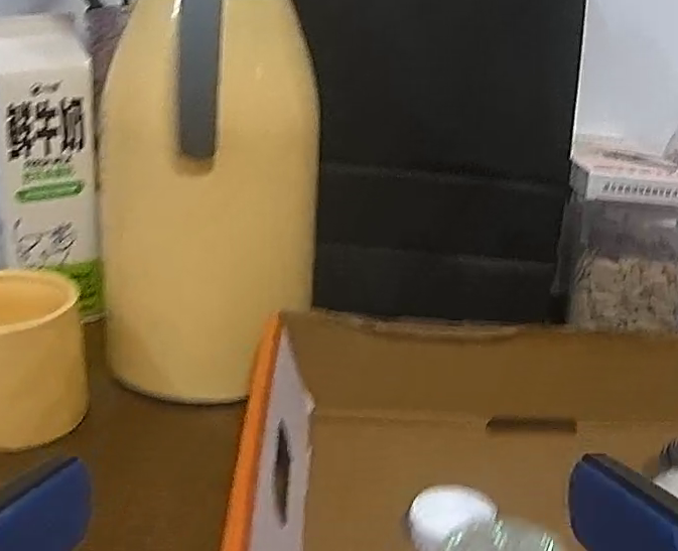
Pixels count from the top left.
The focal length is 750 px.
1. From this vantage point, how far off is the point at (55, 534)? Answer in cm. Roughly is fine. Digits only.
12
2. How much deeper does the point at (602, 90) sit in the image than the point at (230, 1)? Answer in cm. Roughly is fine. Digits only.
24
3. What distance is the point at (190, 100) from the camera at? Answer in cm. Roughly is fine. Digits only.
37
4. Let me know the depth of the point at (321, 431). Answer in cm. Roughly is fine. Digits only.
44
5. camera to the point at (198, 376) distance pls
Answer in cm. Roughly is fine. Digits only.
45
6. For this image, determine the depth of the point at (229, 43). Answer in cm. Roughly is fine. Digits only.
40
